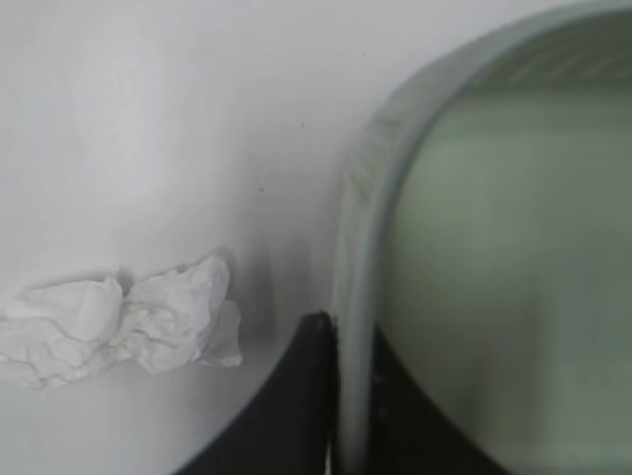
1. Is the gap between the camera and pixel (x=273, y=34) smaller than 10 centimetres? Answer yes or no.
No
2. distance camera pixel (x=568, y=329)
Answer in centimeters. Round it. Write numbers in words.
Twenty centimetres
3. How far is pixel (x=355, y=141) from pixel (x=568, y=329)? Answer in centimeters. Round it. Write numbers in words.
Eleven centimetres
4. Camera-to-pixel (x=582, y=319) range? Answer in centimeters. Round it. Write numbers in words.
Twenty centimetres
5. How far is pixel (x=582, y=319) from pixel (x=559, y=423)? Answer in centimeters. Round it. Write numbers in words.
Four centimetres
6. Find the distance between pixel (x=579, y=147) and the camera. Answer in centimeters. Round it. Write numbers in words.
Nineteen centimetres
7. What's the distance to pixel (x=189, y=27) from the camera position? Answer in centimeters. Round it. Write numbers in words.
Twenty-two centimetres
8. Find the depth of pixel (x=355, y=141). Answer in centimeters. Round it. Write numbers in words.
Twenty-four centimetres
